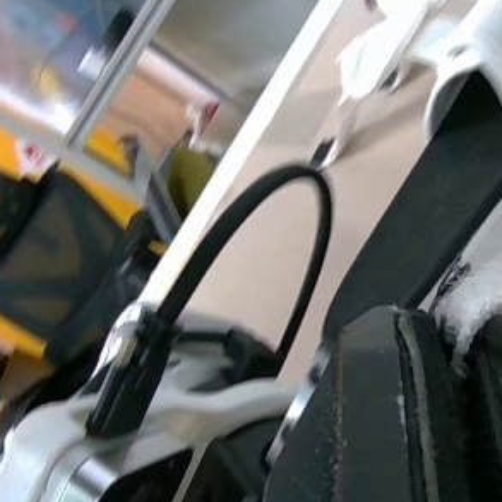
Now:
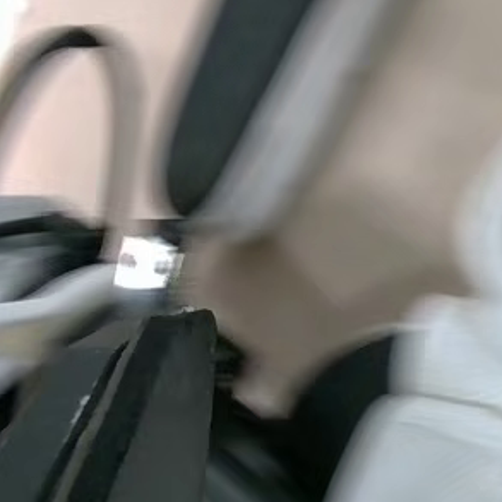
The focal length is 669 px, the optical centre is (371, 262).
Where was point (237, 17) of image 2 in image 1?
[426, 194]
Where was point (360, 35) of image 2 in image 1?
out of view
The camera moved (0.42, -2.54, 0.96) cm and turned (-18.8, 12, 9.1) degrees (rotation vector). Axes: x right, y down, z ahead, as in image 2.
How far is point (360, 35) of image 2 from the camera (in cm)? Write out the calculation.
In image 1: out of view, so can't triangulate
Depth by eye ≈ 22.0 cm
